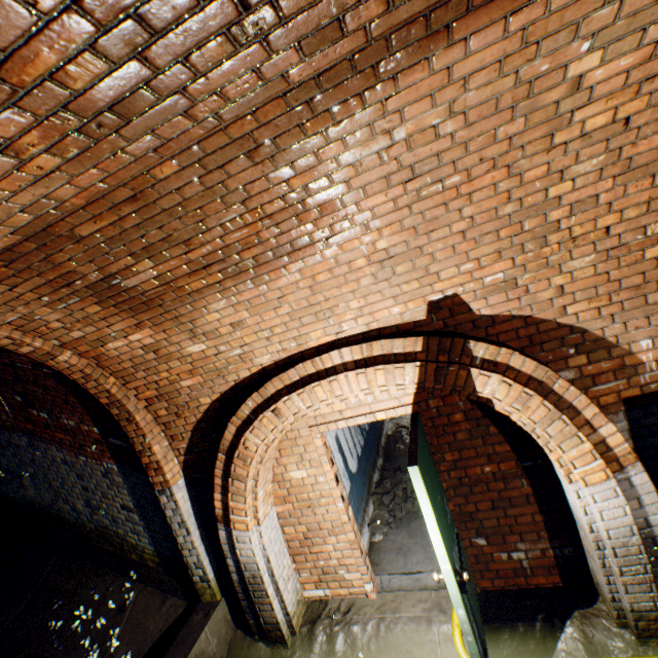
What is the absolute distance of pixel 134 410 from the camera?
372cm

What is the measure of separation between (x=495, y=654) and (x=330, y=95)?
4599 millimetres

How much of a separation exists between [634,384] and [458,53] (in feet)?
9.44

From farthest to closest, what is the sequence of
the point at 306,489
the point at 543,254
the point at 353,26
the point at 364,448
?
the point at 364,448
the point at 306,489
the point at 543,254
the point at 353,26

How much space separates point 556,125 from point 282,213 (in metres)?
1.65

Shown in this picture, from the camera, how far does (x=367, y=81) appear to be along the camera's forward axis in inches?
57.3

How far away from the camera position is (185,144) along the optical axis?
1392 mm

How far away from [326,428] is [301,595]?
7.28ft

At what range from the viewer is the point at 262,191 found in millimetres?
1955

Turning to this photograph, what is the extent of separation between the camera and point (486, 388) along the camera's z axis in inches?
107

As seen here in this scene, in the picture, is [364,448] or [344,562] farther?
[364,448]

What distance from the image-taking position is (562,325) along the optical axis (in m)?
2.72

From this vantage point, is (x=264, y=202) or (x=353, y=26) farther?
(x=264, y=202)

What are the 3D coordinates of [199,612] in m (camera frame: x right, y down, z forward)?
(-1.55, 3.41, 3.96)

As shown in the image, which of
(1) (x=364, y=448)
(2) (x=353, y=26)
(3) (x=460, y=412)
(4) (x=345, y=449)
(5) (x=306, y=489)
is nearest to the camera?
(2) (x=353, y=26)

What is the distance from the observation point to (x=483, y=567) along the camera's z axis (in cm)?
349

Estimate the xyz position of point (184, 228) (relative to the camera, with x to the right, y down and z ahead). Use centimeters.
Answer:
(-93, -65, 212)

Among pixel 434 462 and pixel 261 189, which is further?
pixel 434 462

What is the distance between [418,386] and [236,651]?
391 centimetres

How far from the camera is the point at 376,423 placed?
25.1ft

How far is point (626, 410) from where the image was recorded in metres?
2.78

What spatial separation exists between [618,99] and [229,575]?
575 centimetres

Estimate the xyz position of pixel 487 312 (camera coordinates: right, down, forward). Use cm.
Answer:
(134, -14, 278)
